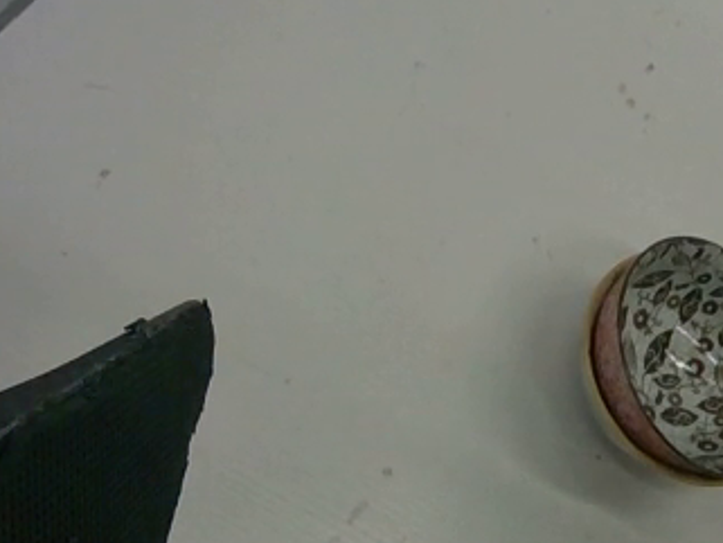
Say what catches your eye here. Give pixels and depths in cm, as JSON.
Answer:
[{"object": "black-and-white leaf-pattern bowl", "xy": [688, 381], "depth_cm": 44.5}]

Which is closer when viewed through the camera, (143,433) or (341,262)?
(143,433)

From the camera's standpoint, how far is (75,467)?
11.8cm

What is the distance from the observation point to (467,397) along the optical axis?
17.15 inches

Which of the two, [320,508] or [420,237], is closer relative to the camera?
[320,508]

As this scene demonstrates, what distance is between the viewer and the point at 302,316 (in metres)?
0.432

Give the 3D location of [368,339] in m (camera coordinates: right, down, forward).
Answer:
(0.004, 0.033, 0.436)

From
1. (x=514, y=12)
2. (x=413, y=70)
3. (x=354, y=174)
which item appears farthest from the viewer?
(x=514, y=12)

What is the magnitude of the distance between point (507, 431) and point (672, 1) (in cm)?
34.9

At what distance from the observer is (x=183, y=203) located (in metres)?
0.442

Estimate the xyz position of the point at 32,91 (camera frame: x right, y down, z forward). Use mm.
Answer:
(-155, -87, 447)

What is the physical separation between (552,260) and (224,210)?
177mm

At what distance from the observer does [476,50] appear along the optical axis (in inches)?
20.72

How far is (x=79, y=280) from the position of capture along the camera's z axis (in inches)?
16.35

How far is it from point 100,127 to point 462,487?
245mm

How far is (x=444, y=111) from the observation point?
503mm

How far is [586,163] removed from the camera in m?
0.514

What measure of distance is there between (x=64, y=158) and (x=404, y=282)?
0.560 feet
